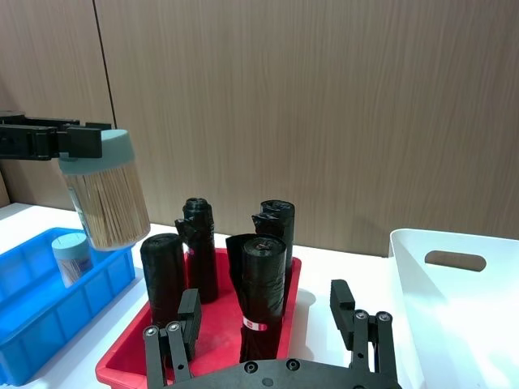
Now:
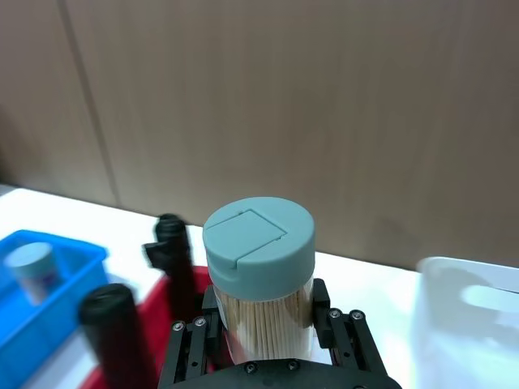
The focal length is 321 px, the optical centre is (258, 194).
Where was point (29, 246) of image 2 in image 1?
[68, 235]
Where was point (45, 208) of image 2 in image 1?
[63, 220]
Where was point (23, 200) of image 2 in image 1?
[42, 214]
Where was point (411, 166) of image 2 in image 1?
[381, 166]
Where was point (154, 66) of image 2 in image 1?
[175, 93]
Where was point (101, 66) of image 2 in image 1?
[129, 94]
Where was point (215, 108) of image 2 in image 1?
[224, 126]
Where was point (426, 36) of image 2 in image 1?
[383, 69]
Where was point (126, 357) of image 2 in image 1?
[172, 292]
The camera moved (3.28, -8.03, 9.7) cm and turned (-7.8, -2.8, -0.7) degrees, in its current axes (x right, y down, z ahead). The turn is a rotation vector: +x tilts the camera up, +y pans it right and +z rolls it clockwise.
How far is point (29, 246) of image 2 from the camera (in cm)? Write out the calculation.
Match in image 1: (68, 235)
Lens distortion: small
With the camera's turn undone = (68, 235) rotated by (7.8, 2.8, 0.7) degrees = (90, 188)
Parallax in x = 90 - 29 = 61 px
Pixels from centre = 90 - 258 = -168 px
Depth = (focal length * move right - pixels from centre * move ahead) / parallax = (321 * 3.28 - (-168) * 9.7) / 61 = (1052.88 - (-1629.6)) / 61 = 2682.48 / 61 = 44.0 cm
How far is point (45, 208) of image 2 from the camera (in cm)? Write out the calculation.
Match in image 1: (63, 220)
Lens distortion: small
With the camera's turn undone = (63, 220) rotated by (7.8, 2.8, 0.7) degrees = (84, 174)
Parallax in x = 84 - 45 = 39 px
Pixels from centre = 84 - 258 = -174 px
Depth = (focal length * move right - pixels from centre * move ahead) / parallax = (321 * 3.28 - (-174) * 9.7) / 39 = (1052.88 - (-1687.8)) / 39 = 2740.68 / 39 = 70.3 cm
